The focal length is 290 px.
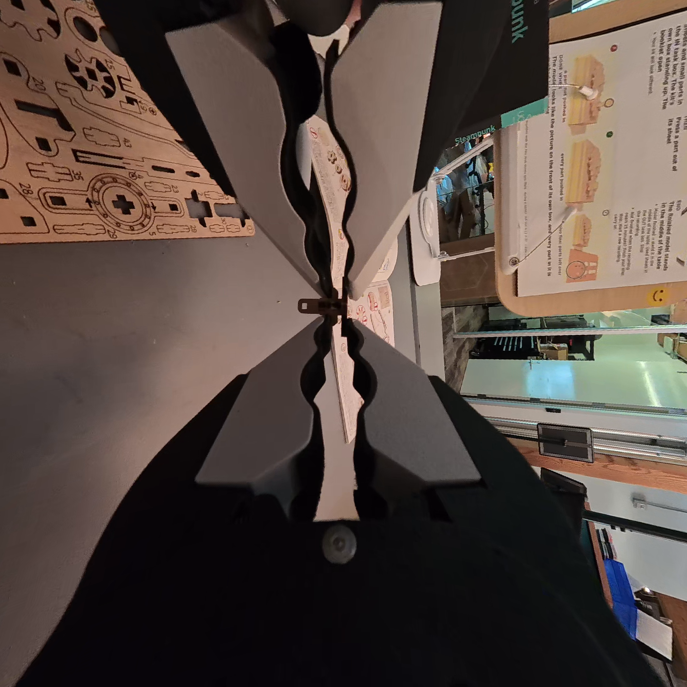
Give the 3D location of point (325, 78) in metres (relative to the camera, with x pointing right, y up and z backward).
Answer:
(-0.004, 0.066, -0.072)

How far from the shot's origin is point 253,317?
0.19 m

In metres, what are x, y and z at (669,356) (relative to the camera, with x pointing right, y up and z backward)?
(4.606, -0.185, -4.075)

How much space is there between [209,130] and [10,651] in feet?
0.62

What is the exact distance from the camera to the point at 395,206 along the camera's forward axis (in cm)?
9.6

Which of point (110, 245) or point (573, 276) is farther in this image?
point (573, 276)

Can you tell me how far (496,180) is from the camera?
0.38 m

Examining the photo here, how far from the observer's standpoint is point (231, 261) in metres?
0.18

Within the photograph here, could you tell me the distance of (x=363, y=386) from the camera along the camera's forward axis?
4.09 inches

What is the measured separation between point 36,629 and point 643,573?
21.222 feet

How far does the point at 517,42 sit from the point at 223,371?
0.40 m

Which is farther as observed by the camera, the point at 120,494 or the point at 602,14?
the point at 602,14

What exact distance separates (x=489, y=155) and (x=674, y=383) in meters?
4.04

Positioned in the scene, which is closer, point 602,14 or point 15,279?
point 15,279

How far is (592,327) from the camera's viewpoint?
10.912 feet

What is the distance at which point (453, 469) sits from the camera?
66mm

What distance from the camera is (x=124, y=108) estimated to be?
0.428 feet
